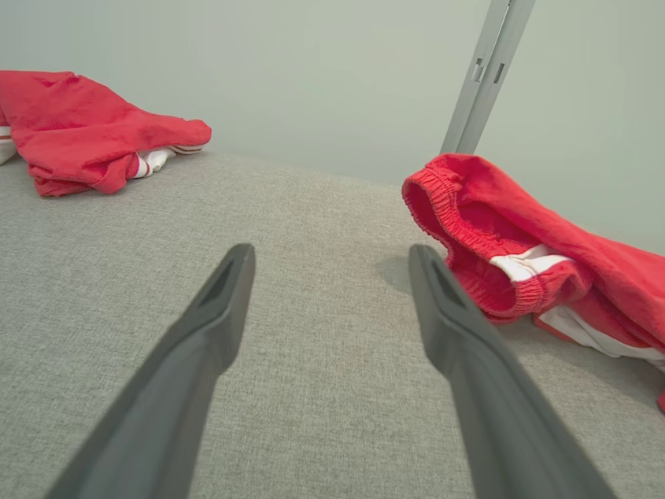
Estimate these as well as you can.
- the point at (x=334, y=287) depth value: 28.3 centimetres.
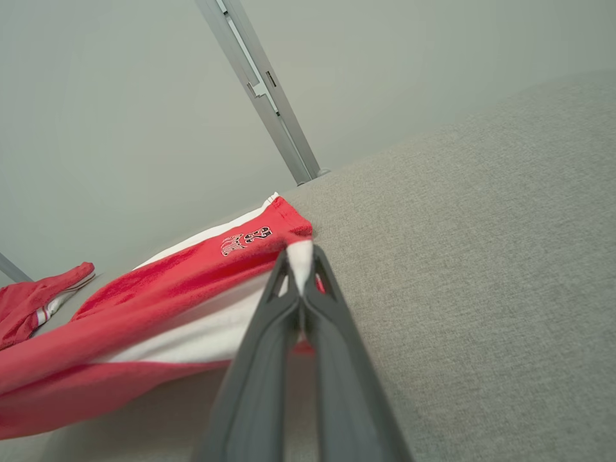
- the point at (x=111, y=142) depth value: 76.5 centimetres.
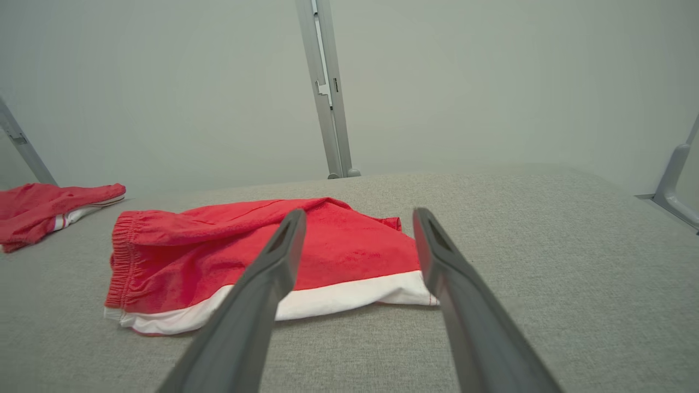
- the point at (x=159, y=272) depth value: 23.9 centimetres.
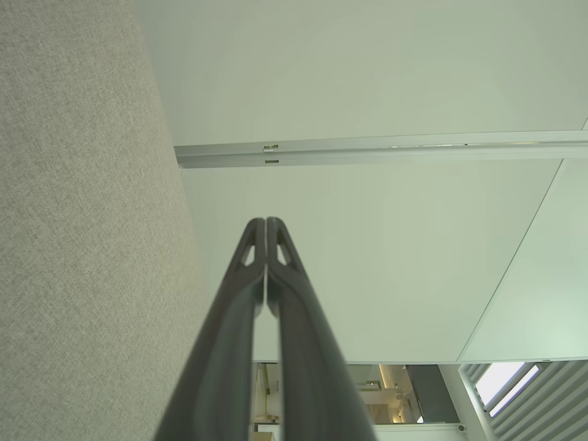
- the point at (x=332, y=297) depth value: 112.7 centimetres.
